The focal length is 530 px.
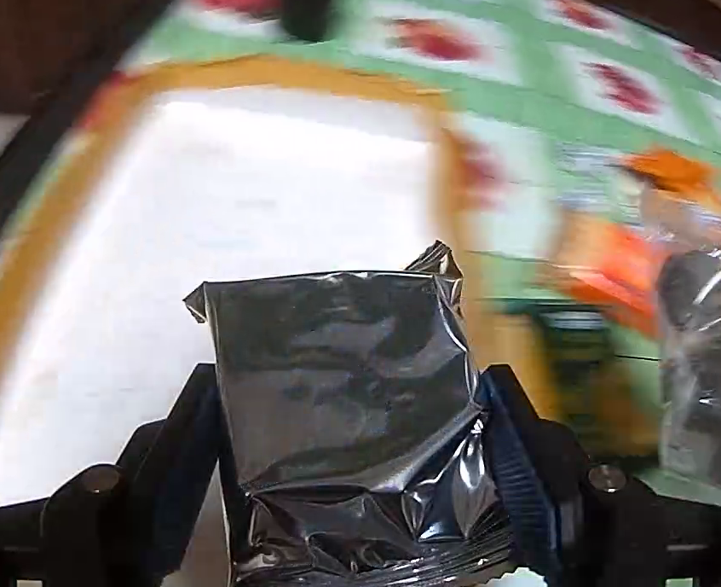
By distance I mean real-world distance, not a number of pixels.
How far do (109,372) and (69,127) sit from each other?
0.521ft

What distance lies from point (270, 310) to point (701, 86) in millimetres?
660

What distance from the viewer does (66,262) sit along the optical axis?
0.220 m

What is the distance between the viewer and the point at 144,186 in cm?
26.6

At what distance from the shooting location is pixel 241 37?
38.0 cm

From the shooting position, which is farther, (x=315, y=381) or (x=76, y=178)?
(x=76, y=178)

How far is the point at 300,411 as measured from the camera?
4.44 inches

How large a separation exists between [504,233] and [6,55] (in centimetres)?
152.3

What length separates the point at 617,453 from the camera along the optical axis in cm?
19.2

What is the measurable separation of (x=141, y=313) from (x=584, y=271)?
0.224 metres

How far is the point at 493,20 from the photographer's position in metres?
0.489

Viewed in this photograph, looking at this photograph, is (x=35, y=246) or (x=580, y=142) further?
(x=580, y=142)

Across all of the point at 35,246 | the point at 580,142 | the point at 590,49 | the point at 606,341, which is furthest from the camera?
the point at 590,49

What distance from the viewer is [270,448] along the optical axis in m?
0.108

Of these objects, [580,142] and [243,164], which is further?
[580,142]

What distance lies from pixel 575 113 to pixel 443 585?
1.315 feet

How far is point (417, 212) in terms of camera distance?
289 mm

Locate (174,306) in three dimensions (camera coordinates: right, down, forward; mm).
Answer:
(-84, 7, 228)

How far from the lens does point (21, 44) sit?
112.8 cm

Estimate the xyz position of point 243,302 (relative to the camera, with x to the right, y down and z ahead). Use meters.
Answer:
(-0.029, 0.002, 0.128)

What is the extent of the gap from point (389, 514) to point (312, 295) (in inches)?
2.22

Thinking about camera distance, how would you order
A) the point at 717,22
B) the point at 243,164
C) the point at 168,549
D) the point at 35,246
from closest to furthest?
the point at 168,549
the point at 35,246
the point at 243,164
the point at 717,22

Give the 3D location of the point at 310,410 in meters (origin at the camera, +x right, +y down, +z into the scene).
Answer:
(-0.011, 0.026, 0.113)
